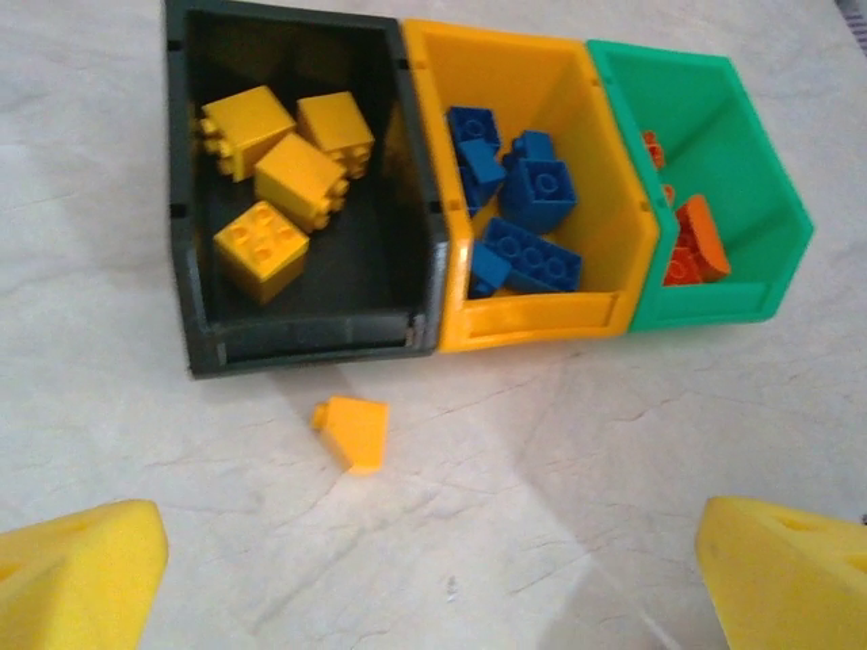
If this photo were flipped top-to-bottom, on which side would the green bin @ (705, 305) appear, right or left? Right
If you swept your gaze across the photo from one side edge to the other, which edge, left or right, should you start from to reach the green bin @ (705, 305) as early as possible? Right
